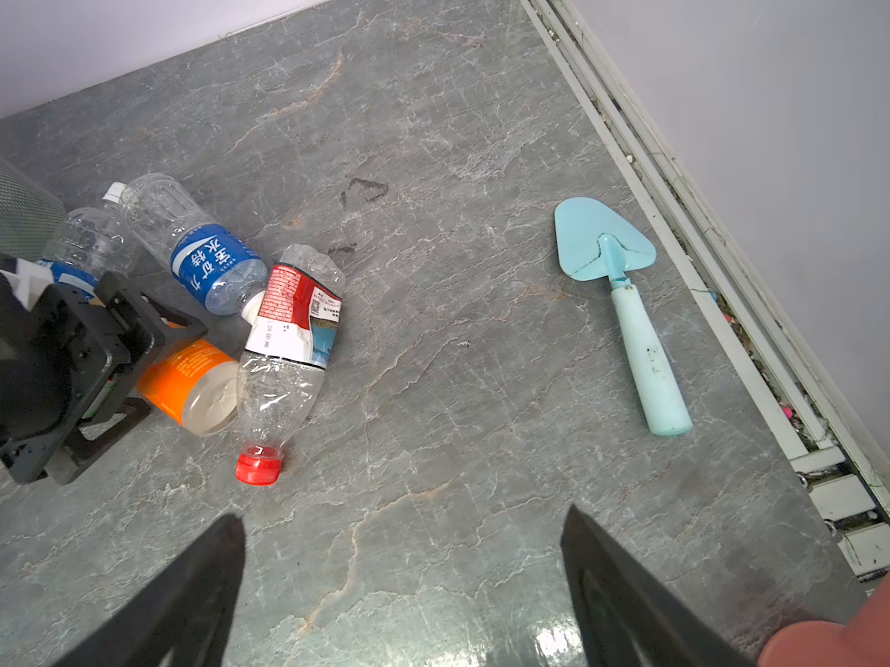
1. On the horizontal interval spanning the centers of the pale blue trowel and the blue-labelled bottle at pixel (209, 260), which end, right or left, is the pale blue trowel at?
right
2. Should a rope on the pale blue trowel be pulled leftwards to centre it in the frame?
yes
